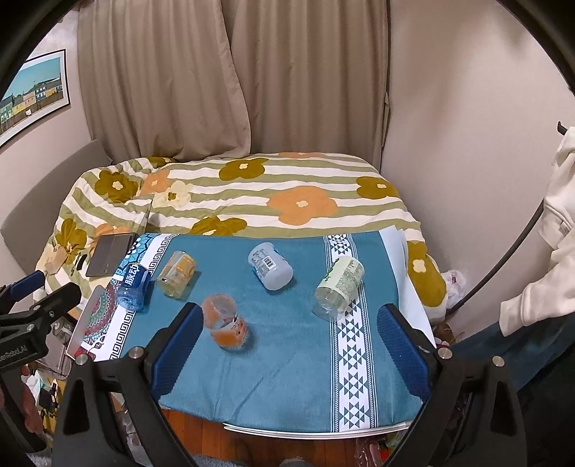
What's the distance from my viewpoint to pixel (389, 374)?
11.2 inches

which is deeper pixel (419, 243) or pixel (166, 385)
Pixel (419, 243)

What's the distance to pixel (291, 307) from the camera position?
15.5 inches

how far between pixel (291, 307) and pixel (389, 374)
8.4 inches

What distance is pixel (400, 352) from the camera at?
3.2 inches

